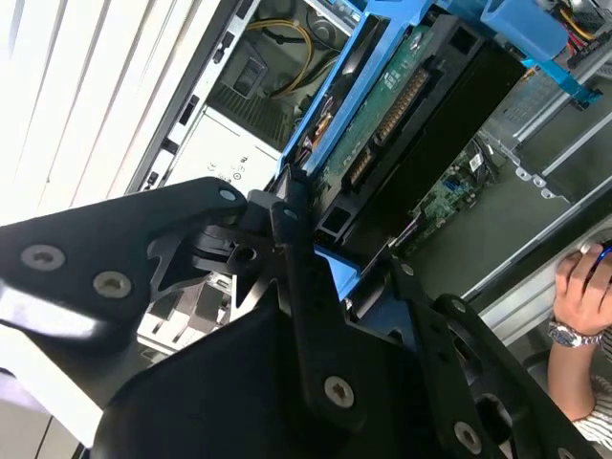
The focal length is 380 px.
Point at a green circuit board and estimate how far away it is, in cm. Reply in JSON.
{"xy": [379, 110], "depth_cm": 11.7}
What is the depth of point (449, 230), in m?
0.498
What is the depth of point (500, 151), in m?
0.377
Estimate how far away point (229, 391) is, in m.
0.063
